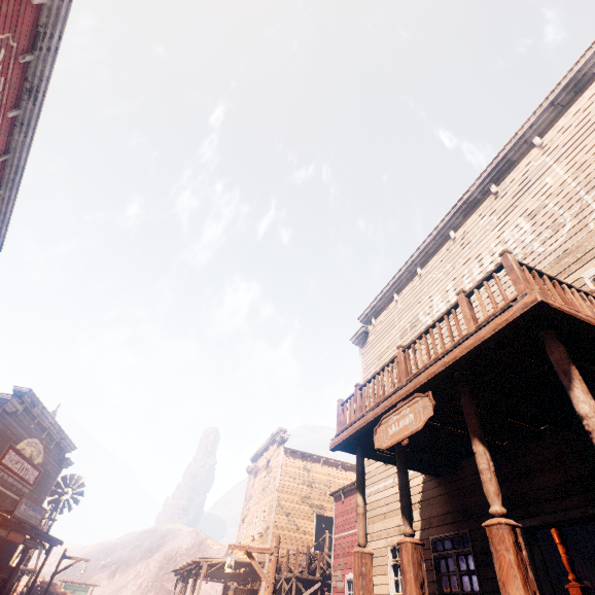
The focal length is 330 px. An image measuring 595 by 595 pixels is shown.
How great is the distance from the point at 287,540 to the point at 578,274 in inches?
942

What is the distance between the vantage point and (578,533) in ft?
46.2

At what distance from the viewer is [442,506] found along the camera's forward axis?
8479mm

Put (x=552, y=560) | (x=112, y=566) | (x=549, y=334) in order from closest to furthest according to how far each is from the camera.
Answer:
(x=549, y=334)
(x=552, y=560)
(x=112, y=566)

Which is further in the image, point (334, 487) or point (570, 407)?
point (334, 487)

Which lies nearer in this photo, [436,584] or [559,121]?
[436,584]

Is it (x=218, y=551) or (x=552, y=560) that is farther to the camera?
(x=218, y=551)

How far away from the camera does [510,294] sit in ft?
28.4

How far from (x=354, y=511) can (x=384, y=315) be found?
10.7 m

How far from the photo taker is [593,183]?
7.42 m

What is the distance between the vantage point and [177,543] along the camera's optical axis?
214 ft

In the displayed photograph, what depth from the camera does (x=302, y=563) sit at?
21984 millimetres

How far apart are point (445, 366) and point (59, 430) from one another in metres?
25.1

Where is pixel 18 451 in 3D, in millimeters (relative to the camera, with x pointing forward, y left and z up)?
(18660, 15290, -8444)

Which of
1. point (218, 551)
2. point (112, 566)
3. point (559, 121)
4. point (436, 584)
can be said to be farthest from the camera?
point (112, 566)

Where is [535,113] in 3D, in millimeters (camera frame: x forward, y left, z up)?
(9558, -7135, 5484)

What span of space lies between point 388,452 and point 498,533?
179 inches

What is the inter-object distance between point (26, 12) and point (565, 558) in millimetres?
18831

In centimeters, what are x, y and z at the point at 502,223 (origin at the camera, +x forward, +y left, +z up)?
(980, -627, 224)

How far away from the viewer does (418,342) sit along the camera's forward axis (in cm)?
656

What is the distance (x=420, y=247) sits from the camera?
13430 millimetres

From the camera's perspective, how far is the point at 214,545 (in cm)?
6176

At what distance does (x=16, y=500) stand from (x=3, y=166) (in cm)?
1875
